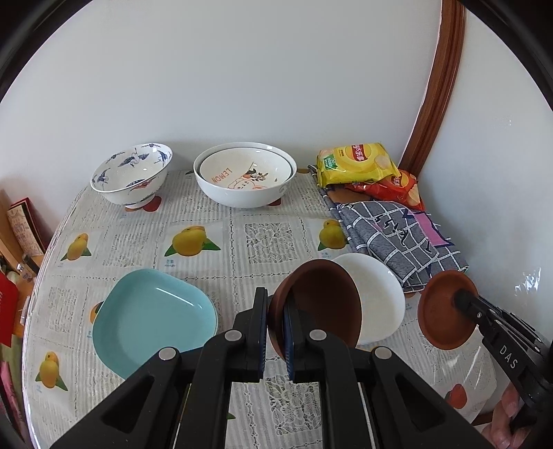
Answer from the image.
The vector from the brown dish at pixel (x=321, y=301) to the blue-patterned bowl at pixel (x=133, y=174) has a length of 473 mm.
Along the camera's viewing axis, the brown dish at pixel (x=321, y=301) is 133 mm out.
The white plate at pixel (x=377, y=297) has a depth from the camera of 268 mm.
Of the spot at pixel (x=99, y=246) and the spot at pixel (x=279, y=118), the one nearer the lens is the spot at pixel (x=99, y=246).
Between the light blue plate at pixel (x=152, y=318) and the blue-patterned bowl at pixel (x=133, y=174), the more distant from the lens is the blue-patterned bowl.
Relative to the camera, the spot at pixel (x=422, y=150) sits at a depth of 505 mm.
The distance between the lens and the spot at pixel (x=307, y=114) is 441 mm.
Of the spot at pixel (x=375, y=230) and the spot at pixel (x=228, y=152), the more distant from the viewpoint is the spot at pixel (x=228, y=152).
